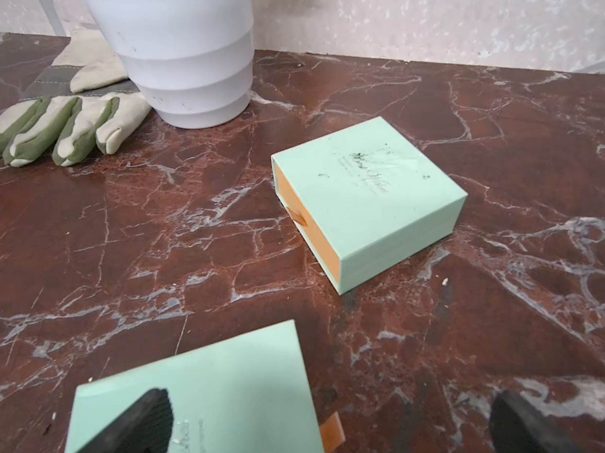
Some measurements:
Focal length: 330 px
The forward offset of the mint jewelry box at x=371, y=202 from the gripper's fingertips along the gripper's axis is 4.5 inches.
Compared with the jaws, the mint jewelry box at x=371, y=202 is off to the right.
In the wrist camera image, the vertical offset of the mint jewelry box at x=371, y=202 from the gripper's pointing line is 0.4 inches up.
